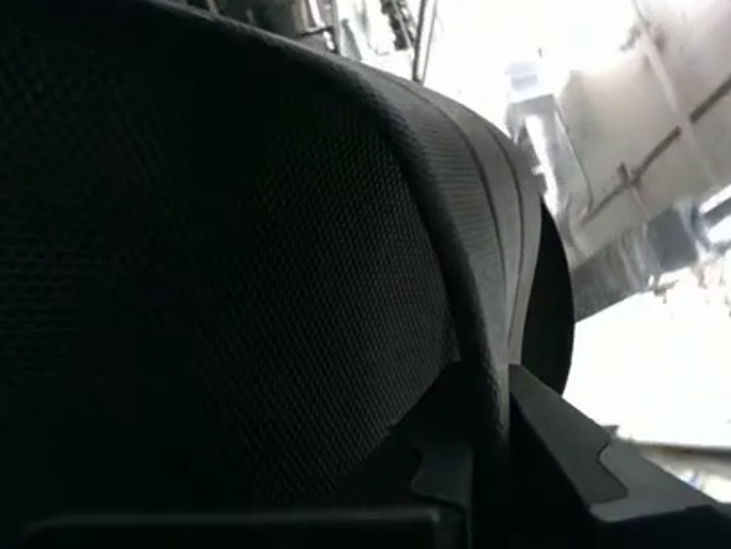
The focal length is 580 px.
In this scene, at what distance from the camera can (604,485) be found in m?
0.059

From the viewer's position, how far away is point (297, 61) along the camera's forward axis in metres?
0.088

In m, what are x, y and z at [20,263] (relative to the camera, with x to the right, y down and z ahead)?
(-0.047, -0.001, 0.085)

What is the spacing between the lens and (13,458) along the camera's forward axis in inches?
3.51

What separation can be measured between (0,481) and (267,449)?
0.038 metres

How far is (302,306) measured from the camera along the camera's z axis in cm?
9.8

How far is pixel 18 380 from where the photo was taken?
3.46 inches

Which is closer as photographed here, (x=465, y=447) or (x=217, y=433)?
(x=465, y=447)

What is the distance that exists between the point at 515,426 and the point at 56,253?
69 mm

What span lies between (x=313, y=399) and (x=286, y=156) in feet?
0.136

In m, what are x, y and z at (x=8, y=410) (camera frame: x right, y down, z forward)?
(-0.051, 0.020, 0.088)

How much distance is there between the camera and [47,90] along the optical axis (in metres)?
0.082

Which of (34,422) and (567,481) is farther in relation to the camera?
(34,422)

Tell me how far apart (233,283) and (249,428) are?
0.025m

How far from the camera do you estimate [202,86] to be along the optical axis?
3.42 inches

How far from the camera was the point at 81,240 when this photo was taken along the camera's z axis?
0.087 metres

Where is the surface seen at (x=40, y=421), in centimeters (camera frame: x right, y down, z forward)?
(-4.7, 2.2, 9.0)

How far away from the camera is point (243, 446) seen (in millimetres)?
100

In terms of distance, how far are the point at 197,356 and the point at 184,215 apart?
0.023 metres

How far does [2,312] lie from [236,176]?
0.122 ft
